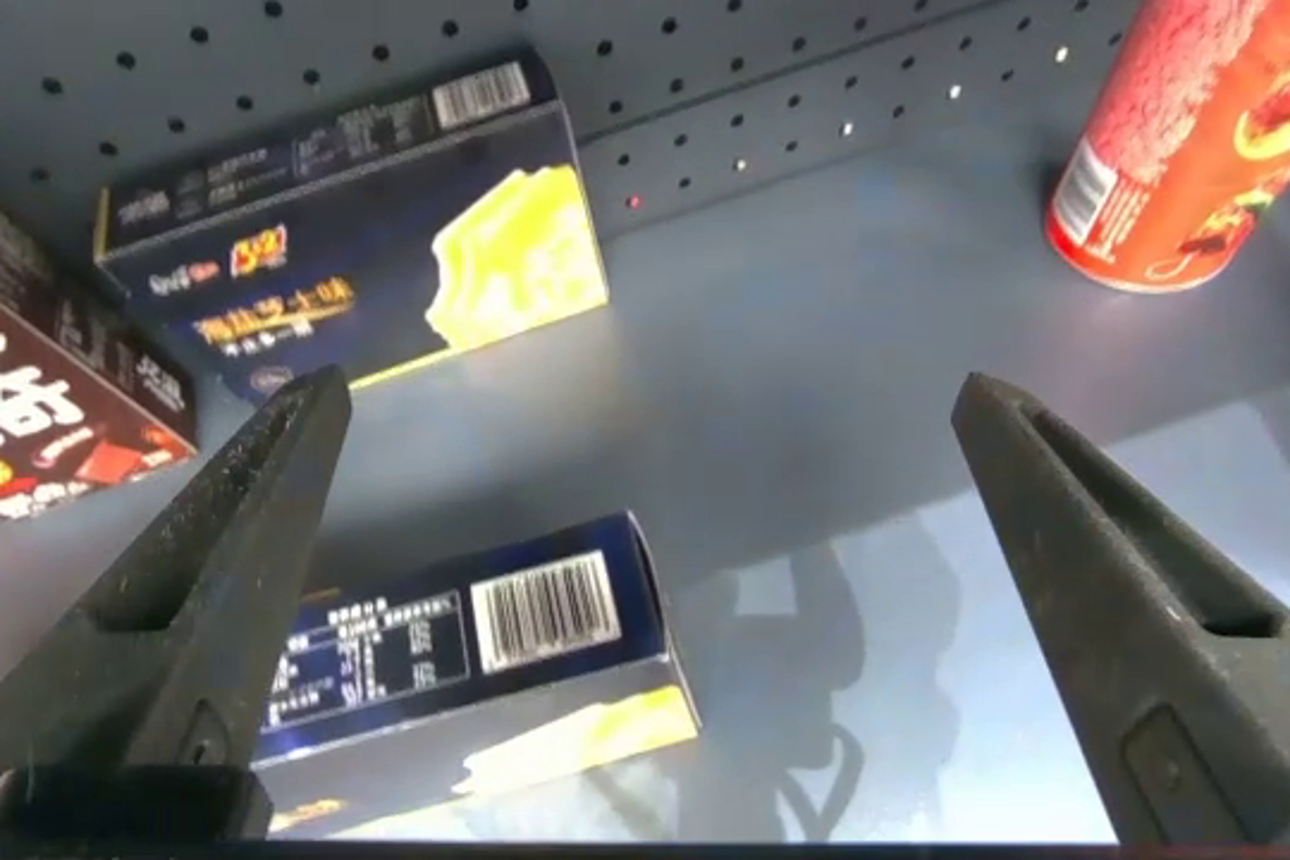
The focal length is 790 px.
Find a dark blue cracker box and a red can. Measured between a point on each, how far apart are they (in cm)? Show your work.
Dark blue cracker box: pixel (364, 242), depth ≈ 27.5 cm
Red can: pixel (1229, 87), depth ≈ 23.1 cm
Difference in the image plane ≈ 27.0 cm
Depth difference = 27.5 - 23.1 = 4.4 cm
Straight-line distance = √(difference in the image plane² + depth difference²) = √(27.0² + 4.4²) = 27.4 cm
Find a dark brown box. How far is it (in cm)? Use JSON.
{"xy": [3, 395], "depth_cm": 27.2}
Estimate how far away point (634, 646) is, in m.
0.16
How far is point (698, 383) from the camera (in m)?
0.31
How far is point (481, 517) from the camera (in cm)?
29.6
